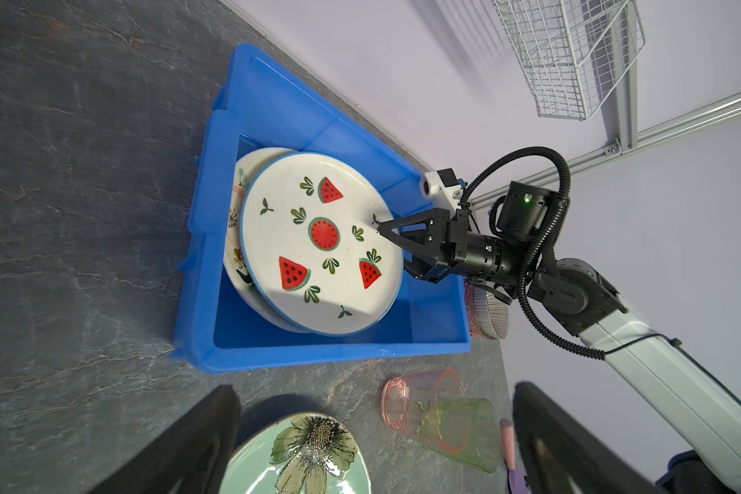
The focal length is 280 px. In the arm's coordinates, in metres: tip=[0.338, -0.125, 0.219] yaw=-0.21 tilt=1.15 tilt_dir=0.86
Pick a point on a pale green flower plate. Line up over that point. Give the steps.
Pale green flower plate: pixel (304, 457)
Where the gripper would land: (172, 398)
Error right in the picture ≈ 0.125 m
Error up in the picture ≈ -0.051 m
Picture right, in the arm's axes = (cos(yaw), sin(yaw)) = (cos(-0.21), sin(-0.21)) = (0.978, -0.208)
Picture up, in the arm's axes = (-sin(yaw), cos(yaw)) = (0.208, 0.978)
Move = error right · picture right + error up · picture up = 0.125 · (0.978, -0.208) + (-0.051) · (0.208, 0.978) = (0.112, -0.076) m
Goal = tip + move = (0.338, -0.125) + (0.112, -0.076) = (0.450, -0.201) m
Length of the move = √(0.112² + (-0.076)²) = 0.135 m
Lined up to begin with (within 0.02 m)? 0.135 ≥ 0.02, so no
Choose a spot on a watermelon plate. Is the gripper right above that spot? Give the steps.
Watermelon plate: pixel (320, 243)
Where the gripper would land: (172, 398)
Error right in the picture ≈ 0.096 m
Error up in the picture ≈ 0.145 m
Picture right, in the arm's axes = (cos(yaw), sin(yaw)) = (cos(-0.21), sin(-0.21)) = (0.978, -0.208)
Picture up, in the arm's axes = (-sin(yaw), cos(yaw)) = (0.208, 0.978)
Move = error right · picture right + error up · picture up = 0.096 · (0.978, -0.208) + 0.145 · (0.208, 0.978) = (0.124, 0.122) m
Goal = tip + move = (0.338, -0.125) + (0.124, 0.122) = (0.462, -0.003) m
Length of the move = √(0.124² + 0.122²) = 0.174 m
Lined up (within 0.02 m)? 0.174 ≥ 0.02, so no
